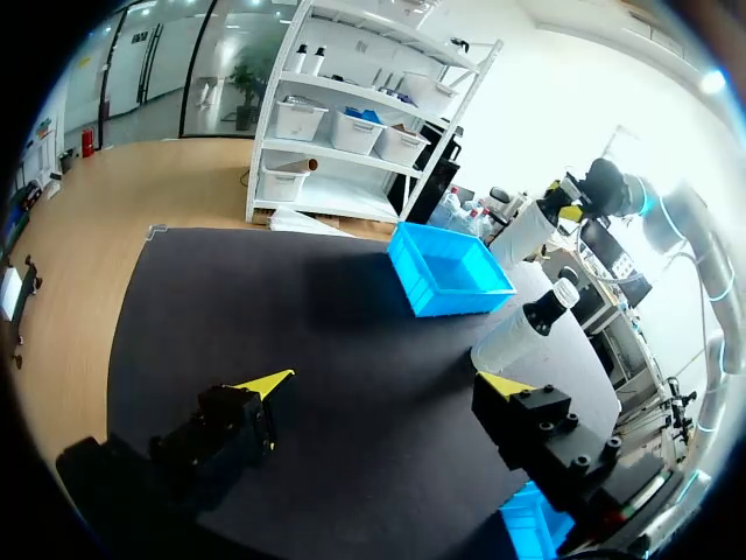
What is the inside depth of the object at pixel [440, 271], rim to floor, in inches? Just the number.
2.7
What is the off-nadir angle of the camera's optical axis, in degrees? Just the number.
49
